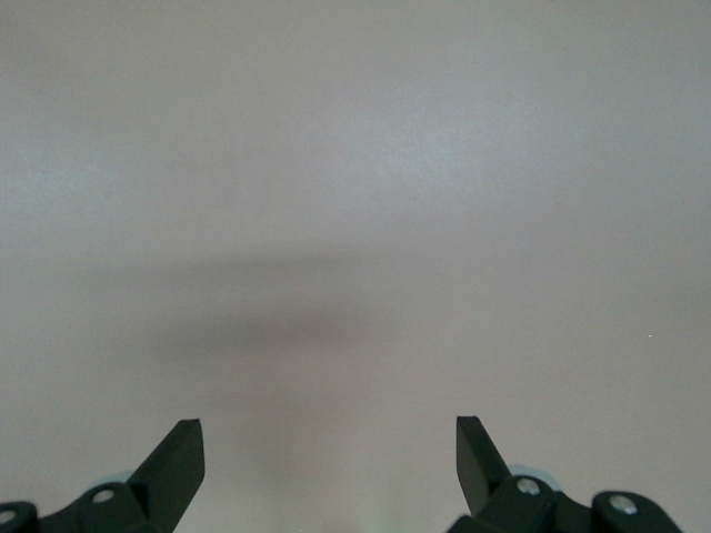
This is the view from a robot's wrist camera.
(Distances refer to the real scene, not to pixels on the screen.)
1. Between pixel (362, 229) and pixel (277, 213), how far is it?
11.8 cm
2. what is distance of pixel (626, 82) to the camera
54.9 cm
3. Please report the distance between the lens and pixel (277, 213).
58.4 cm
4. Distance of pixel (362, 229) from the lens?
58.6 cm
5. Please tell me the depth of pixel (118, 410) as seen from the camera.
63.7 cm
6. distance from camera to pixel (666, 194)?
57.3 cm
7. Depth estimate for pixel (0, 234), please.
59.1 cm
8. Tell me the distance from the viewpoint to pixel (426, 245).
58.9 cm
